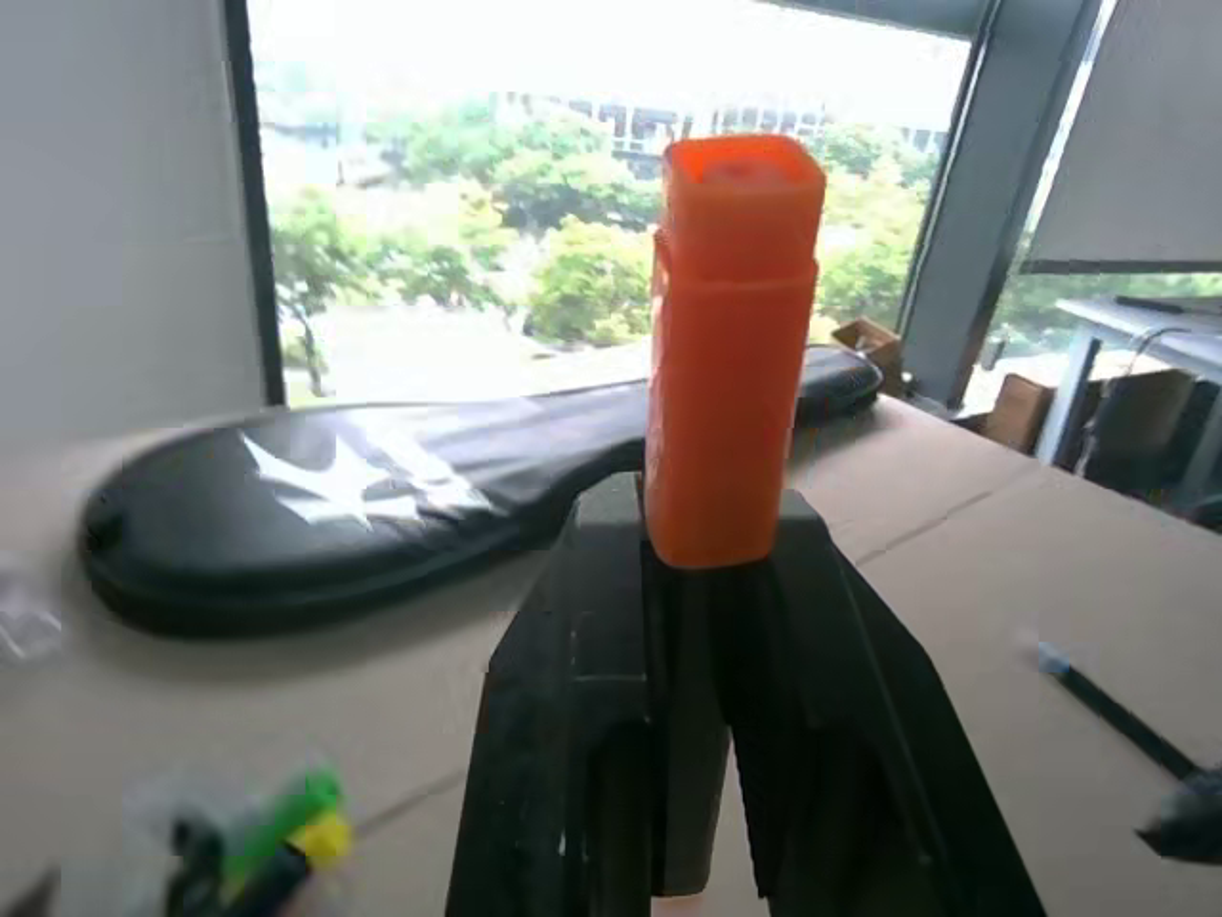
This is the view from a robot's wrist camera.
Q: From end to end, how long is the orange marker?
A) 0.04 meters
B) 0.14 meters
C) 0.09 meters
D) 0.06 meters
A: A)
Q: What distance is the orange marker from the camera at?
A) 0.03 meters
B) 0.06 meters
C) 0.01 meters
A: B)
